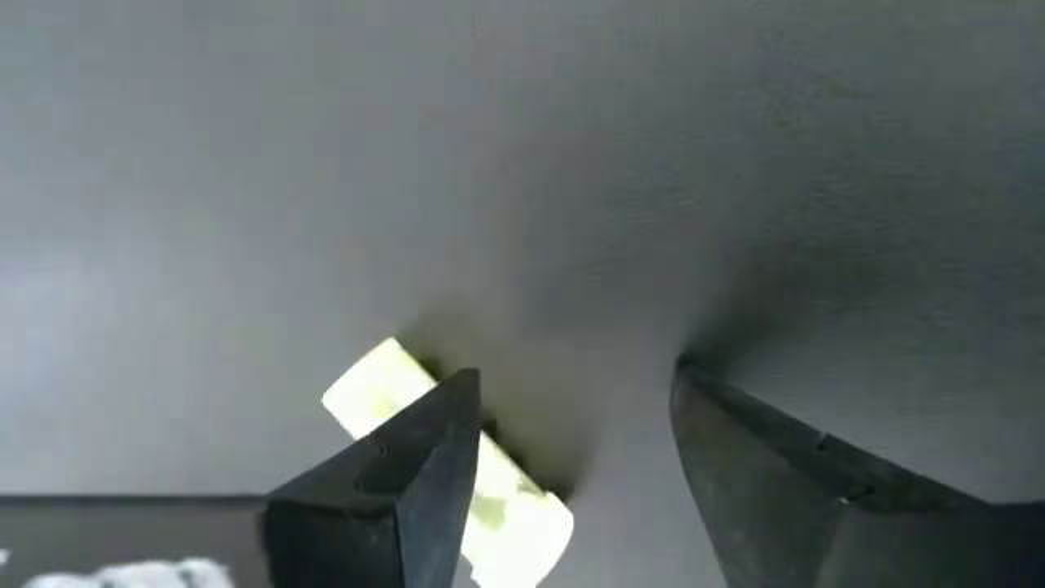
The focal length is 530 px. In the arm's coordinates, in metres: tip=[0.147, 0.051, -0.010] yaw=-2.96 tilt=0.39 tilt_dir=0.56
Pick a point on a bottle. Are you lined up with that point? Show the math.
Bottle: pixel (374, 392)
Going straight down, the gripper lands at: (584, 370)
Offset right in the picture: about -0.043 m
Offset up in the picture: about -0.005 m
Picture right, in the arm's axes = (cos(yaw), sin(yaw)) = (cos(-2.96), sin(-2.96)) = (-0.984, -0.181)
Picture up, in the arm's axes = (-sin(yaw), cos(yaw)) = (0.181, -0.984)
Move = offset right * picture right + offset up * picture up = -0.043 * (-0.984, -0.181) + (-0.005) * (0.181, -0.984) = (0.041, 0.013) m
New position = tip + move = (0.147, 0.051) + (0.041, 0.013) = (0.188, 0.064) m
Distance to move = sqrt(0.041^2 + 0.013^2) = 0.043 m
Lined up (within 0.02 m)? 0.043 >= 0.02, so no
